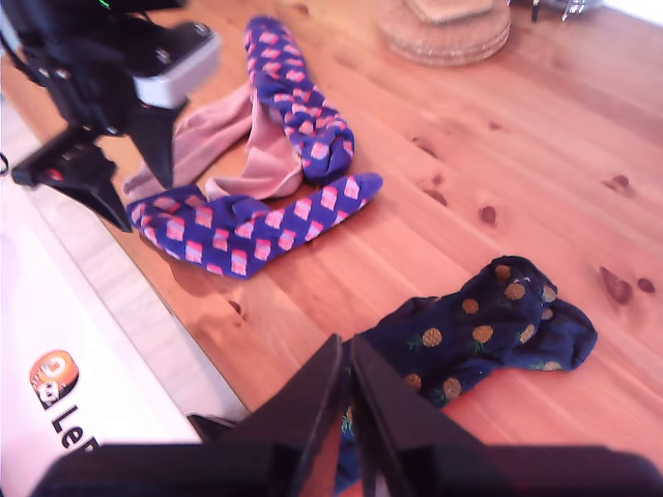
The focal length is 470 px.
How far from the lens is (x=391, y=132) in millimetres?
557

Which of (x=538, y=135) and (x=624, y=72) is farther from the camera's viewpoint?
(x=624, y=72)

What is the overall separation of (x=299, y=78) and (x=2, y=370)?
420 millimetres

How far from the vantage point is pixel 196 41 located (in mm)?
281

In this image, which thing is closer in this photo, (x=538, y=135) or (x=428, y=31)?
(x=538, y=135)

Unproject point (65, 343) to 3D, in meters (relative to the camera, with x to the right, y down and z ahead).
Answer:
(-0.229, 0.078, 0.396)

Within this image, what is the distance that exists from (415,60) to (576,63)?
208mm

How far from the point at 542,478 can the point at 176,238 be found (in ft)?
1.324

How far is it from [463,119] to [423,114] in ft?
0.159

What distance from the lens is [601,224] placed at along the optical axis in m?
0.463

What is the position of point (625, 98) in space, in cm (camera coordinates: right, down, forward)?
(34.8, -18.4, 57.1)

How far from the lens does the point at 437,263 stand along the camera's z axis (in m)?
0.445

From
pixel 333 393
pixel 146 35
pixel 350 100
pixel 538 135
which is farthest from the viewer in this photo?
pixel 350 100

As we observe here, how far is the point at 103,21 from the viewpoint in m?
0.275

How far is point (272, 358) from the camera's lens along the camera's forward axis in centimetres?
39.7

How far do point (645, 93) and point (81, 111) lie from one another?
0.615 meters

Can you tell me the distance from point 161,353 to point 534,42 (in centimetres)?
61.5

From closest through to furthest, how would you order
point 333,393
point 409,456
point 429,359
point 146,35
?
point 409,456
point 333,393
point 146,35
point 429,359

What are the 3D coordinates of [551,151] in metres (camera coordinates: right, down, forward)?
(0.238, -0.111, 0.525)

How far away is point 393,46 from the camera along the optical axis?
2.123 ft

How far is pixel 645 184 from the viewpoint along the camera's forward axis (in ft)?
1.606

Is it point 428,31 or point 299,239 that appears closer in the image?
point 299,239

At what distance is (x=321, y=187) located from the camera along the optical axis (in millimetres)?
507
